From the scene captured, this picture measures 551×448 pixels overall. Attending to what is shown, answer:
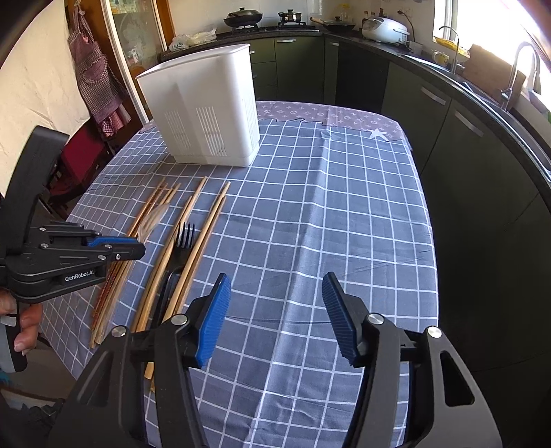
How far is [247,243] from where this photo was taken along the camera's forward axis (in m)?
0.213

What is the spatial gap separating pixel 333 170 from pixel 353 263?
0.426 ft

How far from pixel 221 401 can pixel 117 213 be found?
0.286 m

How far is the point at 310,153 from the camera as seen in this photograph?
0.923 ft

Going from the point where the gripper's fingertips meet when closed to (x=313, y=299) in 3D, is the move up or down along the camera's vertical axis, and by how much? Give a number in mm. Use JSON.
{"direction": "down", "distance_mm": 27}

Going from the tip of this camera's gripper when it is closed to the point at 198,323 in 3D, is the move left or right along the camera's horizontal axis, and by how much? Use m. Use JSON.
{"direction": "left", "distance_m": 0.031}

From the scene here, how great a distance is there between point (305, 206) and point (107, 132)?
1459 millimetres

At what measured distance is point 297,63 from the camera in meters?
1.314

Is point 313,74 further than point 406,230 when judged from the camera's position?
Yes

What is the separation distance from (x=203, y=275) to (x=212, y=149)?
0.164 metres

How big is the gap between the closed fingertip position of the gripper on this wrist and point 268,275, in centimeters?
6.4

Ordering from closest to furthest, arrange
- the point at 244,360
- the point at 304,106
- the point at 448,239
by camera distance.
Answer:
1. the point at 244,360
2. the point at 304,106
3. the point at 448,239

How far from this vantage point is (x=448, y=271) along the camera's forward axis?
0.579 m

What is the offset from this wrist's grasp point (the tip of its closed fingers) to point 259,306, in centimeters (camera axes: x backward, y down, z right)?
(-4.7, 3.2, -1.3)

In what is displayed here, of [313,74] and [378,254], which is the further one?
[313,74]

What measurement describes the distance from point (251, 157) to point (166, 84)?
0.485 ft

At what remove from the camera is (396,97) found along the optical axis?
68.8 cm

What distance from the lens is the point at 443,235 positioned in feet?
1.971

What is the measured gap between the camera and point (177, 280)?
0.637 feet

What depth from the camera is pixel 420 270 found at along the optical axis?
0.582 feet

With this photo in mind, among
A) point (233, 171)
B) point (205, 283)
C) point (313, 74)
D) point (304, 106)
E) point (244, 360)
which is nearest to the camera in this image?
point (244, 360)

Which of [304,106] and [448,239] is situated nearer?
[304,106]

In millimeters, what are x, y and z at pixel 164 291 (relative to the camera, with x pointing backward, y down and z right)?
(-187, 64, -111)

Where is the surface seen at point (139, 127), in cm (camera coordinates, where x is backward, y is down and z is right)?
(-104.6, -63.9, -85.7)

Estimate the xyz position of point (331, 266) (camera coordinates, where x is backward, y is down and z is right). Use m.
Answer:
(-0.192, 0.037, 0.054)

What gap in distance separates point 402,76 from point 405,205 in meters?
0.783

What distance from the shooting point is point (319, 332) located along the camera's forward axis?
159mm
